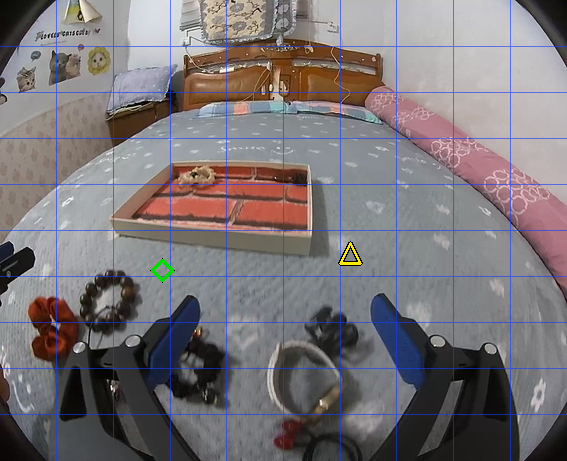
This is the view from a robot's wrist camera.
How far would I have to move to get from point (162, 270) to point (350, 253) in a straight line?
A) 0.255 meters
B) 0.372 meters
A)
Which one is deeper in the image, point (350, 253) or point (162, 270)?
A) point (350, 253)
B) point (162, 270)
A)
